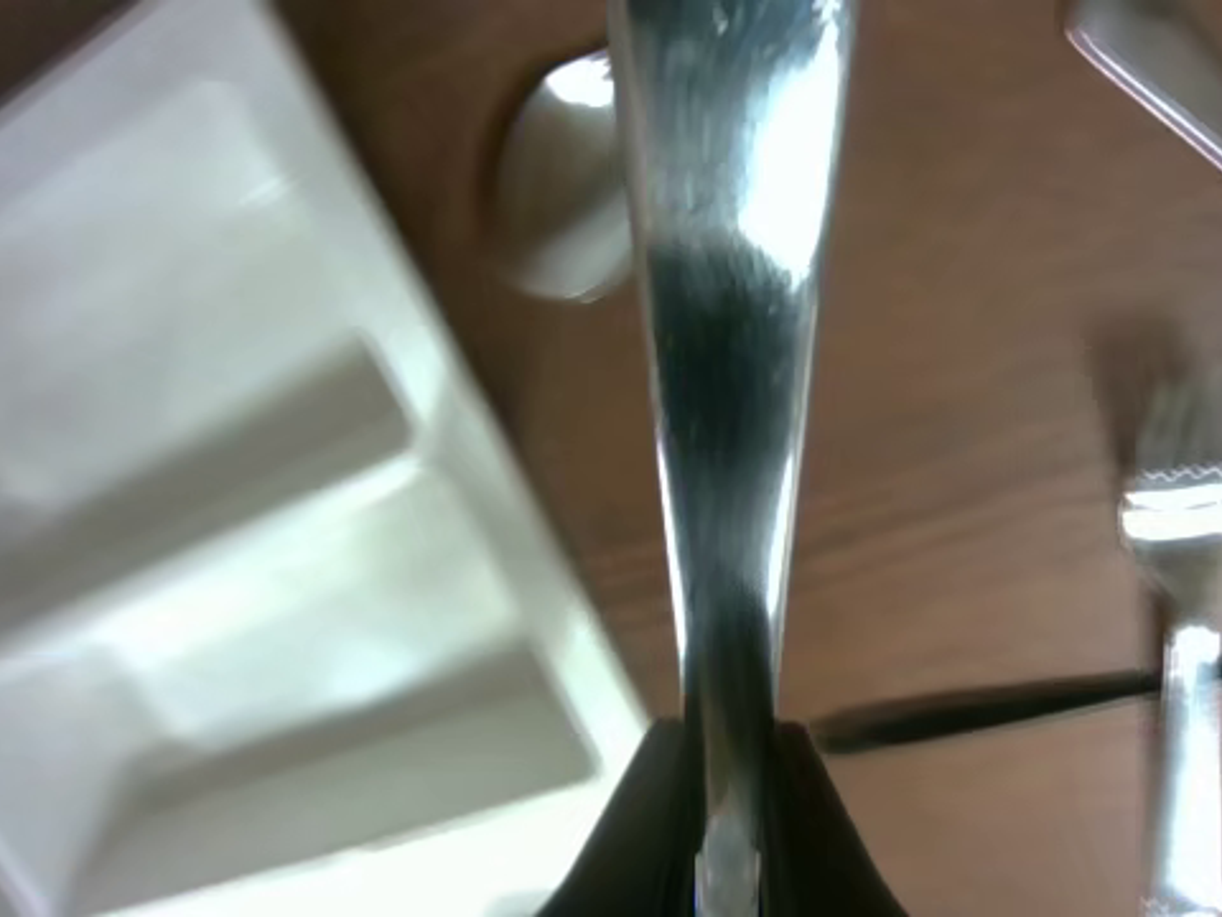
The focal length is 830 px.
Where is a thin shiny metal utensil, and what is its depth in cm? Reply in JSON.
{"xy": [561, 227], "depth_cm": 23.3}
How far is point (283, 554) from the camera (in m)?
0.280
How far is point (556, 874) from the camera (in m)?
0.300
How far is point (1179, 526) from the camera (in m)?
0.222
